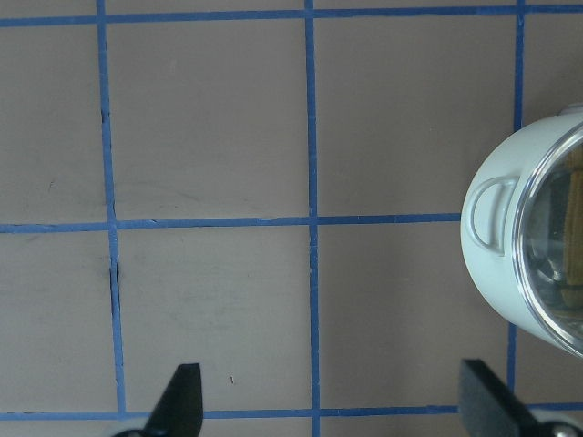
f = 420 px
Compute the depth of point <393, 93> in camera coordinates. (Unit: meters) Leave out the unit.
0.493

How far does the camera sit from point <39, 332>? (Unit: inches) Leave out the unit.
20.4

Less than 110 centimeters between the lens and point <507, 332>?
yep

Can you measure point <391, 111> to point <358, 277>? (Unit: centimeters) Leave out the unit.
20.1

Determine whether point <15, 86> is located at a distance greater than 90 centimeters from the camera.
nope

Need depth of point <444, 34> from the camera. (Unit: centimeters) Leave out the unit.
48.7

